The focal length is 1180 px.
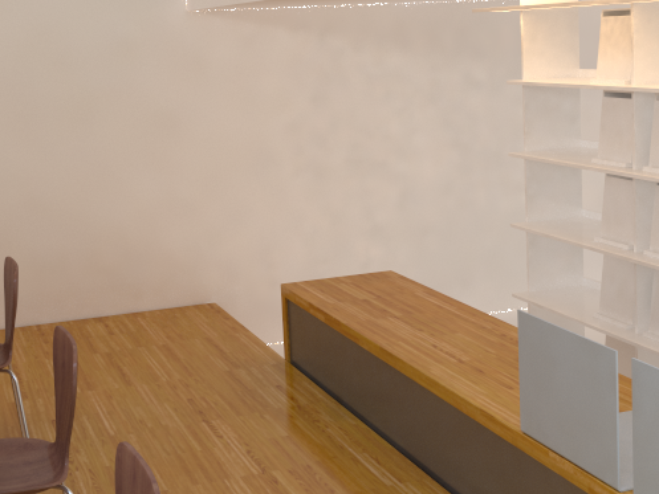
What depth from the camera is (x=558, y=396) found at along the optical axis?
292 cm

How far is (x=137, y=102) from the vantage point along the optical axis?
603cm

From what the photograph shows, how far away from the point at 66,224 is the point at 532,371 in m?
3.54

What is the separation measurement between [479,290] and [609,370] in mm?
4199

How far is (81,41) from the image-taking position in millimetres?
5891

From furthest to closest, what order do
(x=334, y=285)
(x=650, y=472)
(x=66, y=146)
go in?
(x=66, y=146), (x=334, y=285), (x=650, y=472)

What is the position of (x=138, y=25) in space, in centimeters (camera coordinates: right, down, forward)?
(-97, -113, 597)

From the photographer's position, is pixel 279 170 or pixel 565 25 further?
pixel 279 170

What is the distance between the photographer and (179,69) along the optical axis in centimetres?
608

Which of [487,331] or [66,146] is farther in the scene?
[66,146]

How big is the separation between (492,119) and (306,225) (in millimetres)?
1260

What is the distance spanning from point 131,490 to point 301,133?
4.39 m

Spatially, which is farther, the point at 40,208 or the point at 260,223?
the point at 260,223

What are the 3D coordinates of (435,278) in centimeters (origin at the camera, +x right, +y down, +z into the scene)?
(61, 18, 677)

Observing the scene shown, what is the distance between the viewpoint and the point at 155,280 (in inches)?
245

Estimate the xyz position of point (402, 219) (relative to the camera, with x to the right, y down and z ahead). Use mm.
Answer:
(413, -159, 6637)

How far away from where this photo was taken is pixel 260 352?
17.4 feet

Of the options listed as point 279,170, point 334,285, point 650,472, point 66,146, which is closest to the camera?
point 650,472

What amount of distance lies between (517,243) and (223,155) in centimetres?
186

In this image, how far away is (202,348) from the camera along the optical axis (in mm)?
5410

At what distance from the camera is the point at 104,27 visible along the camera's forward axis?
5.91 metres

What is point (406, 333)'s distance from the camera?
4199 mm

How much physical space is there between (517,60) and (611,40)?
2.07 metres
